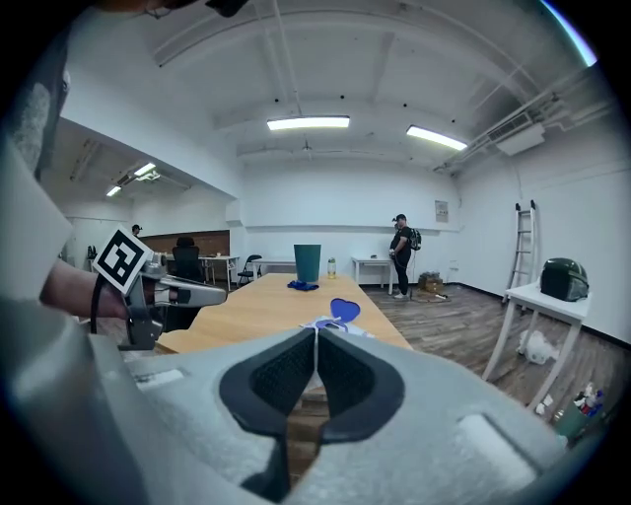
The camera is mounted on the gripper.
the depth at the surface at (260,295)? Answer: 79 centimeters
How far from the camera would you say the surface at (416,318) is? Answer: 181 centimeters
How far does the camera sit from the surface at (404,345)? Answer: 35 centimeters
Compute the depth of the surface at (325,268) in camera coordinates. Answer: 340 centimeters
